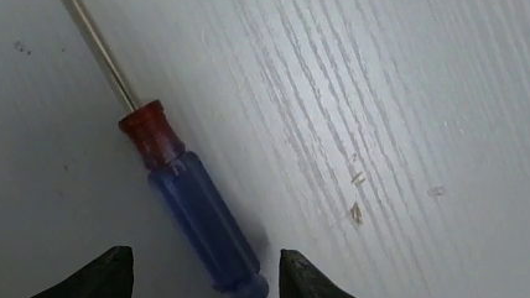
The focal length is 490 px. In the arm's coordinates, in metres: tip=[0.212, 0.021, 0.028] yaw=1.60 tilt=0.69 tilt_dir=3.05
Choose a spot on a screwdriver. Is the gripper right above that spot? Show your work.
Screwdriver: at (178, 176)
Spot straight below the gripper: (202, 254)
Error right in the picture ≈ -0.007 m
Error up in the picture ≈ 0.025 m
Picture right, in the arm's axes = (cos(yaw), sin(yaw)) = (cos(1.60), sin(1.60)) = (-0.029, 1.000)
Picture up, in the arm's axes = (-sin(yaw), cos(yaw)) = (-1.000, -0.029)
Move = error right · picture right + error up · picture up = -0.007 · (-0.029, 1.000) + 0.025 · (-1.000, -0.029) = (-0.025, -0.008) m
New position = tip + move = (0.212, 0.021) + (-0.025, -0.008) = (0.187, 0.013) m
Length of the move = √((-0.025)² + (-0.008)²) = 0.026 m
Lined up (within 0.02 m)? 0.026 ≥ 0.02, so no
